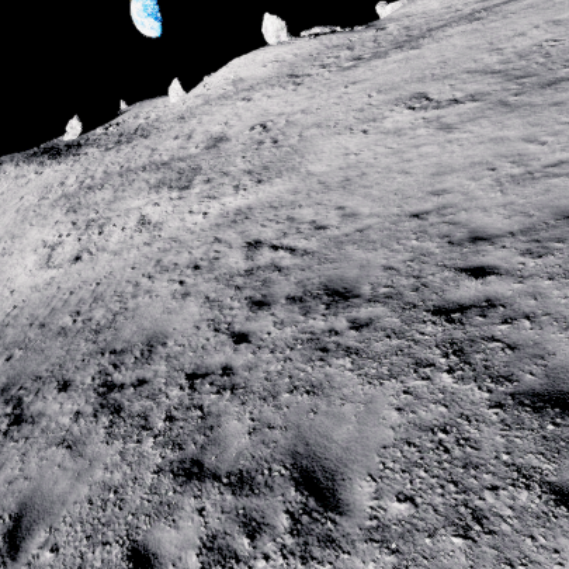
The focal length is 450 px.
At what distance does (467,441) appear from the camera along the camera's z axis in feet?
13.7

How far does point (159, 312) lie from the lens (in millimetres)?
11053

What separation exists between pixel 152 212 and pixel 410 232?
1512 centimetres

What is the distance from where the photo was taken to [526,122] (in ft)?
38.5

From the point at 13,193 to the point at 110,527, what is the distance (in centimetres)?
4860

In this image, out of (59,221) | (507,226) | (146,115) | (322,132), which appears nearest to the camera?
(507,226)

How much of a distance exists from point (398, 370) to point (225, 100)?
39496 mm

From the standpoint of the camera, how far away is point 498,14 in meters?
24.5

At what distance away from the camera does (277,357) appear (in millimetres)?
6956

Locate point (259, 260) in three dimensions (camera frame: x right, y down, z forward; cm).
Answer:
(-62, -60, 1146)

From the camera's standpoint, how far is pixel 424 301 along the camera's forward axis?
21.8 feet

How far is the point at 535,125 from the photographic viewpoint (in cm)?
1128

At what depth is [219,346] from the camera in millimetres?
8111

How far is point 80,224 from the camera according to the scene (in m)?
25.6

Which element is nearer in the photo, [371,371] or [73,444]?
[371,371]

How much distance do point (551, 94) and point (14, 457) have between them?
51.0 ft

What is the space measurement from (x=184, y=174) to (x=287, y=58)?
24.5 meters

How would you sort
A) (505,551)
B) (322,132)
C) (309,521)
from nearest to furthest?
(505,551) < (309,521) < (322,132)

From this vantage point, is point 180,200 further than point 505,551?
Yes

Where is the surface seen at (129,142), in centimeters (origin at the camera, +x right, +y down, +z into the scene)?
(-1454, -1339, 4347)

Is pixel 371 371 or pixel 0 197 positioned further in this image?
pixel 0 197

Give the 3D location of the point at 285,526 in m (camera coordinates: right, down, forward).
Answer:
(0.02, 2.29, 4.18)

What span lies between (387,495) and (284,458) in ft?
4.36
